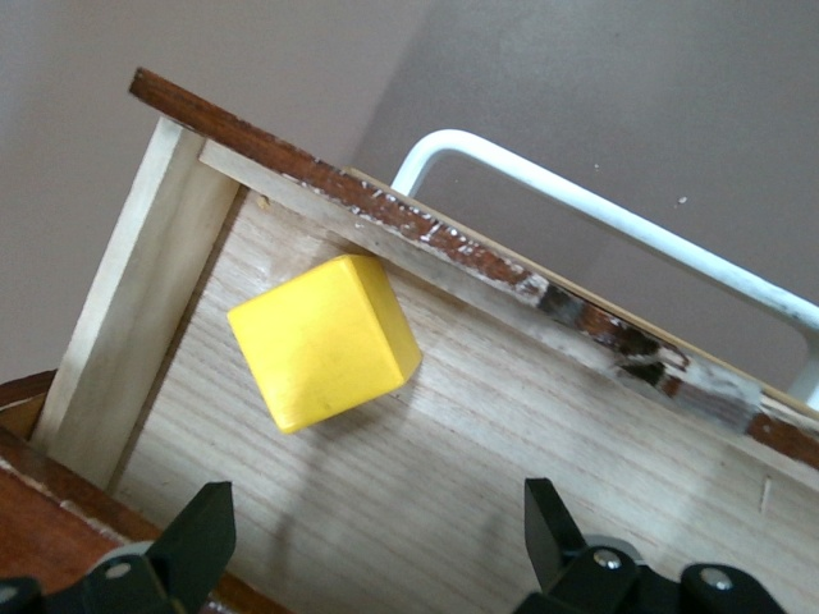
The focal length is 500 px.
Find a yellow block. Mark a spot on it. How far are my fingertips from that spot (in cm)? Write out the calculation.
Where the fingertips would meet: pixel (380, 489), depth ≈ 16.4 cm
Yellow block: pixel (325, 339), depth ≈ 16.5 cm
Forward = object depth − fingertip depth = 16.5 − 16.4 = 0.1 cm
Right of the fingertips ≈ -1.8 cm
Down from the fingertips ≈ -5.0 cm
Straight-line distance = √(forward² + right² + down²) = √(0.1² + (-1.8)² + (-5.0)²) = 5.3 cm
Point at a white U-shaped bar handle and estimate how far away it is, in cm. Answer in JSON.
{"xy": [786, 306], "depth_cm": 14.9}
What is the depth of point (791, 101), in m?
0.275
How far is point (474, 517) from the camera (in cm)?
21.6
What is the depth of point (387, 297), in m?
0.191
